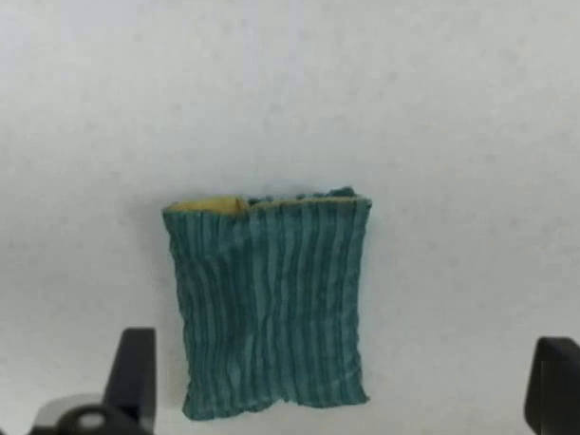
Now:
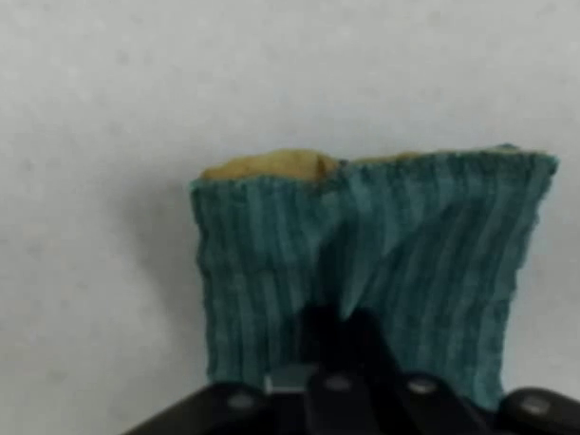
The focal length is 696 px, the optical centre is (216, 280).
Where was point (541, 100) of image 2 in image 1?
[517, 8]
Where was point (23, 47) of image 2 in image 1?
[164, 30]
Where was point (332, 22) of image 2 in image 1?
out of view
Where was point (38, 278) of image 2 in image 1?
[196, 176]
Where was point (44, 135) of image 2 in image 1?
[186, 85]
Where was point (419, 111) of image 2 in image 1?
[432, 30]
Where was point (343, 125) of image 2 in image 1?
[381, 48]
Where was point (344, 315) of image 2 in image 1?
moved
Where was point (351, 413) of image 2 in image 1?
on the gripper
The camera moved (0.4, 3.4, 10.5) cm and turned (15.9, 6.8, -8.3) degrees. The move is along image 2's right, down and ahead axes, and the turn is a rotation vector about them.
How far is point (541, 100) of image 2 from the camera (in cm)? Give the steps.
Match in image 1: (517, 8)
Lens distortion: small
Without the rotation = (517, 8) rotated by (-15.9, -6.8, 8.3) degrees = (428, 255)
Parallax in y = 255 - 100 = 155 px
Pixels from centre = 255 - 280 = -25 px
Depth = (focal length · move down - pixels from centre · move ahead) / parallax = (696 · 3.4 - (-25) · 10.5) / 155 = (2366.4 - (-262.5)) / 155 = 2628.9 / 155 = 17.0 cm
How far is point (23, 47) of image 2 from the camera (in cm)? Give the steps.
Match in image 1: (164, 30)
Lens distortion: small
Without the rotation = (164, 30) rotated by (-15.9, -6.8, 8.3) degrees = (107, 220)
Parallax in y = 220 - 47 = 173 px
Pixels from centre = 220 - 280 = -60 px
Depth = (focal length · move down - pixels from centre · move ahead) / parallax = (696 · 3.4 - (-60) · 10.5) / 173 = (2366.4 - (-630)) / 173 = 2996.4 / 173 = 17.3 cm
